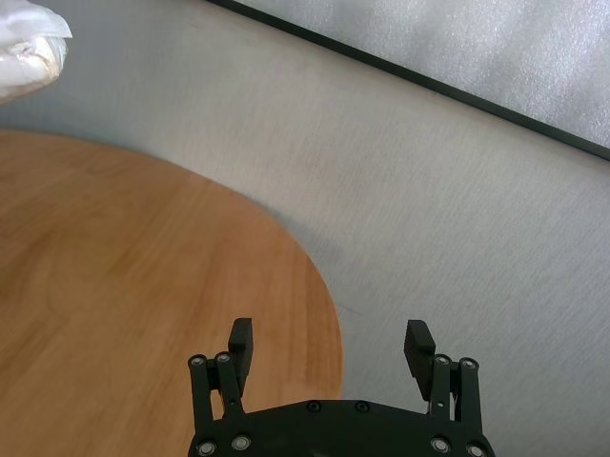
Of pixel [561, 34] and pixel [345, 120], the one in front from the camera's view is pixel [561, 34].
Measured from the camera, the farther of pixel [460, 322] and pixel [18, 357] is pixel [460, 322].
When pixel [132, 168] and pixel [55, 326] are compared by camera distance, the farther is pixel [132, 168].
